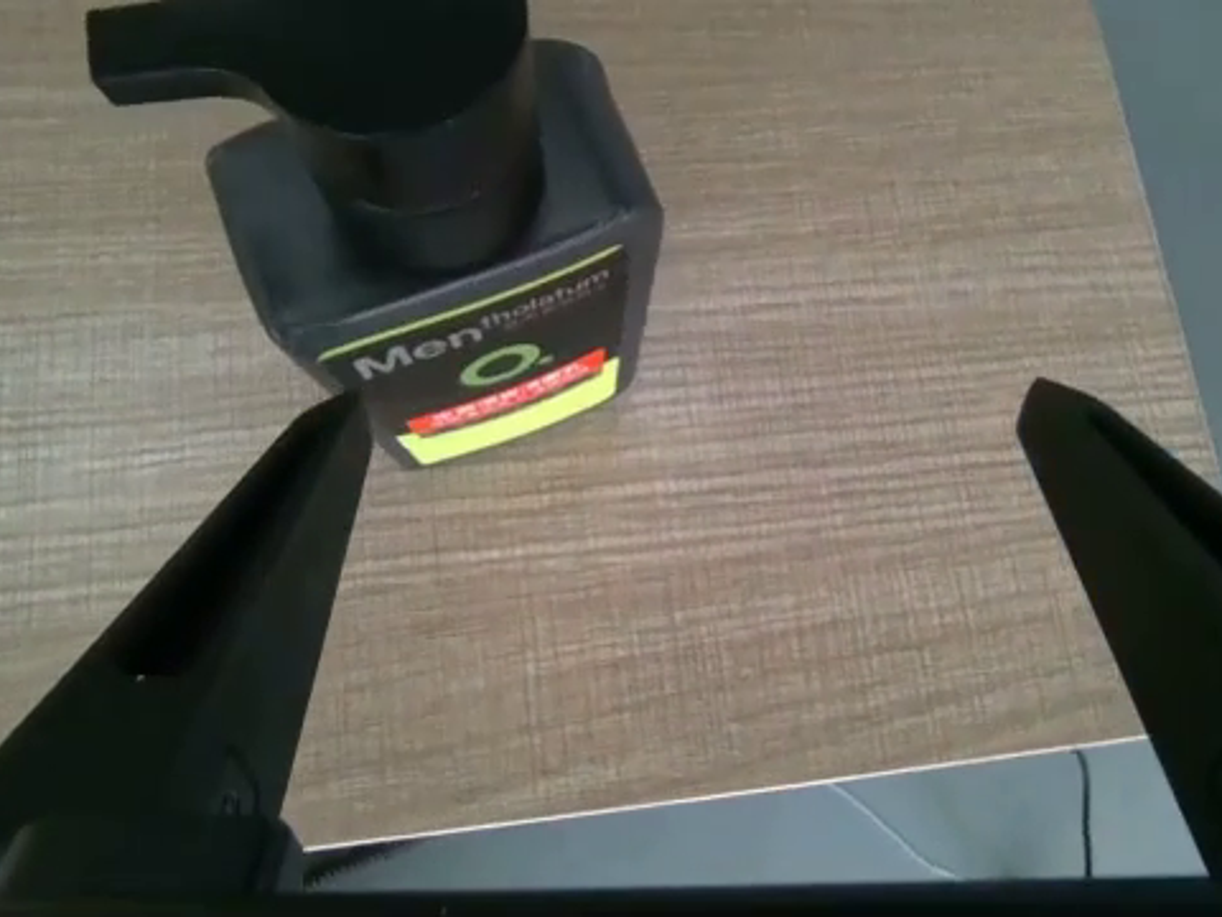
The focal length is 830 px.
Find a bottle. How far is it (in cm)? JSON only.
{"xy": [439, 205], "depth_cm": 10.2}
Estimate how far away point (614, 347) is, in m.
0.178
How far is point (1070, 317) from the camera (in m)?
0.229
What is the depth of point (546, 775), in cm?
20.2
